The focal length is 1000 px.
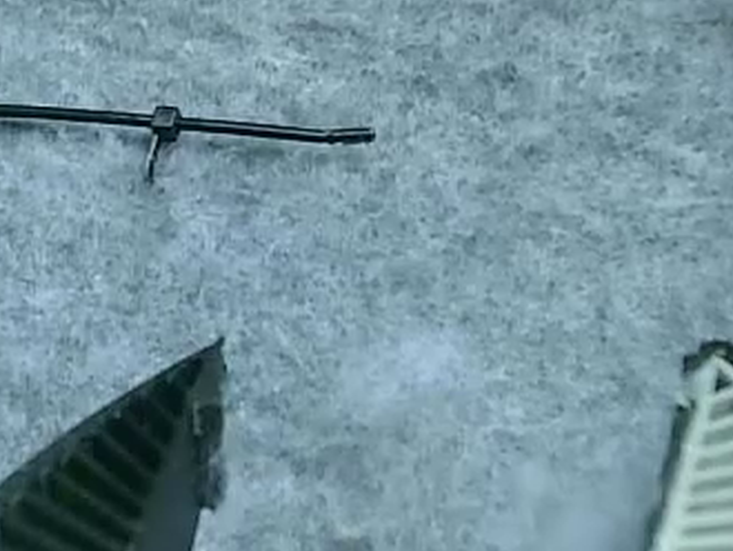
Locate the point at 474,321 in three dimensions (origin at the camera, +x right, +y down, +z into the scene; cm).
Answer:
(1.7, 0.7, 15.9)

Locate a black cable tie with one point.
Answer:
(165, 121)

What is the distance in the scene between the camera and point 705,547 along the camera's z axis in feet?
0.320

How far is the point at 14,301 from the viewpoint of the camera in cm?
16.2

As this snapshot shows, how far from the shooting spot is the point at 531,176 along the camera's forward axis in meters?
0.163

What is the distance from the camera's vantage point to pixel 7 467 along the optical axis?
0.158 m

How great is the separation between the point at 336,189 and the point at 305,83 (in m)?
0.019

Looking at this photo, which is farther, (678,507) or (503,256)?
(503,256)

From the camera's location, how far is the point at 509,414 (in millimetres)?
157

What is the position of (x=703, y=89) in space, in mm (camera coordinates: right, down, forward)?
(52, -29, 164)

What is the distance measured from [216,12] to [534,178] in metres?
0.060

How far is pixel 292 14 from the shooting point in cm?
16.8

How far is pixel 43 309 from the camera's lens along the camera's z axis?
16.2cm

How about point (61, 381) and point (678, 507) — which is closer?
point (678, 507)

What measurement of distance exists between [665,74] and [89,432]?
0.107m

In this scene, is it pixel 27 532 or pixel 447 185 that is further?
pixel 447 185

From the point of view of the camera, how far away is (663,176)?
0.532ft
